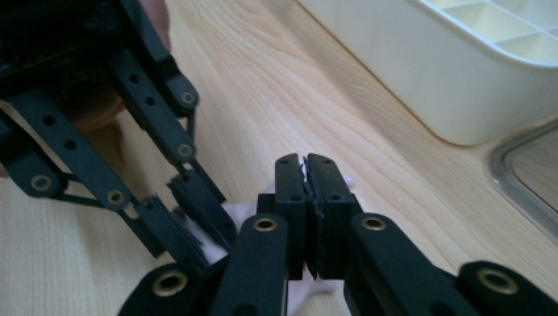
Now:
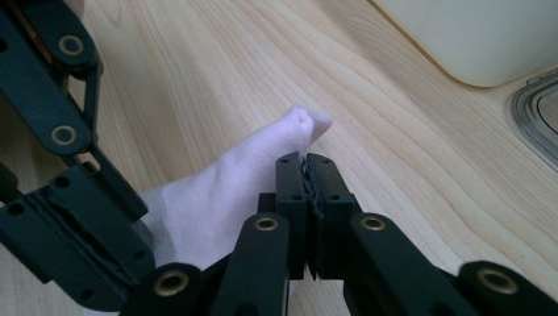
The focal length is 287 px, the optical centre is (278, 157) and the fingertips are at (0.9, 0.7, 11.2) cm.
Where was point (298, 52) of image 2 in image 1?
[309, 116]
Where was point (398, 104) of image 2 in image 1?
[392, 161]
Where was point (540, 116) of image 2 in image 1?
[511, 170]
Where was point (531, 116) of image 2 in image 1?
[505, 171]
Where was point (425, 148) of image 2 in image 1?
[415, 198]
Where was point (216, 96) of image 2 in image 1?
[244, 155]
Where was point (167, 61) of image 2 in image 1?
[205, 125]
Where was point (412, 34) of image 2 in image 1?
[404, 100]
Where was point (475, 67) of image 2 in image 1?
[456, 130]
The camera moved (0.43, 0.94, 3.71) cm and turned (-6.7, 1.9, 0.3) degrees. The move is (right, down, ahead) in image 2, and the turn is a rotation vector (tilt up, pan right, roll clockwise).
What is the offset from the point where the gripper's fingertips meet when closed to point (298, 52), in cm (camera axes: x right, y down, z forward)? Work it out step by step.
Same point in image 1: (309, 116)
Lens distortion: small
Without the rotation = (309, 116) rotated by (6.7, -1.9, -0.3) degrees = (300, 81)
Disparity in y = 81 - 52 = 29 px
Pixels from centre = 81 - 157 = -76 px
Depth = (focal length * move down - pixels from centre * move ahead) / disparity = (287 * 0.94 - (-76) * 3.71) / 29 = (269.78 - (-281.96)) / 29 = 551.74 / 29 = 19.0 cm
Right of the camera = (x - centre x) * depth / focal length = (298 - 278) * 19.0 / 287 = 1.3 cm
Down from the camera = (y - centre y) * depth / focal length = (52 - 157) * 19.0 / 287 = -7.0 cm
Offset = (right, down, depth) - fingertips = (1.3, -7.0, 19.0) - (0.9, 0.7, 11.2) = (0.4, -7.7, 7.8) cm
Is that point where the fingertips would close? no
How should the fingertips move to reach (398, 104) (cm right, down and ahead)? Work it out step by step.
Same point in image 1: (392, 161)
Lens distortion: small
Without the rotation = (392, 161) rotated by (6.7, -1.9, -0.3) degrees = (382, 127)
Disparity in y = 127 - 104 = 23 px
Pixels from centre = 127 - 157 = -30 px
Depth = (focal length * move down - pixels from centre * move ahead) / disparity = (287 * 0.94 - (-30) * 3.71) / 23 = (269.78 - (-111.3)) / 23 = 381.08 / 23 = 16.6 cm
Right of the camera = (x - centre x) * depth / focal length = (398 - 278) * 16.6 / 287 = 6.9 cm
Down from the camera = (y - centre y) * depth / focal length = (104 - 157) * 16.6 / 287 = -3.1 cm
Offset = (right, down, depth) - fingertips = (6.9, -3.1, 16.6) - (0.9, 0.7, 11.2) = (6.0, -3.8, 5.4) cm
Is that point where the fingertips would close? no
